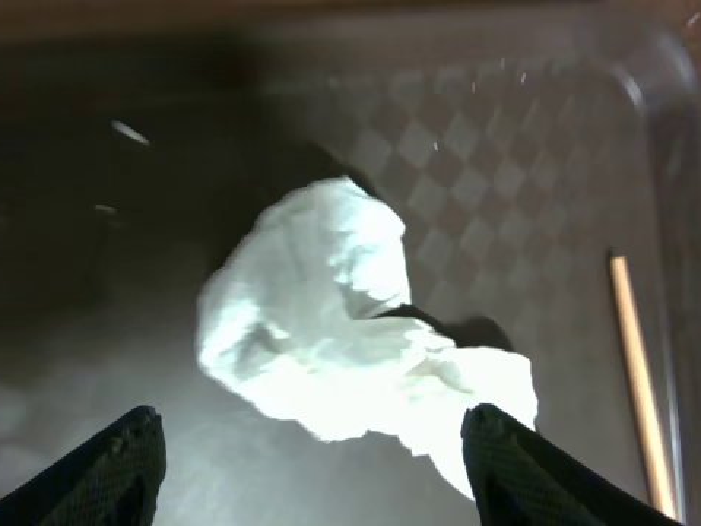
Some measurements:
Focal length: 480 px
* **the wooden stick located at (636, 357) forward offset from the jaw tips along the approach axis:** 8.9 centimetres
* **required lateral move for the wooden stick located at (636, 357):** right
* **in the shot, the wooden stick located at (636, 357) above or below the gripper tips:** above
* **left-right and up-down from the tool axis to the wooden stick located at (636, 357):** right by 13.6 centimetres, down by 4.9 centimetres
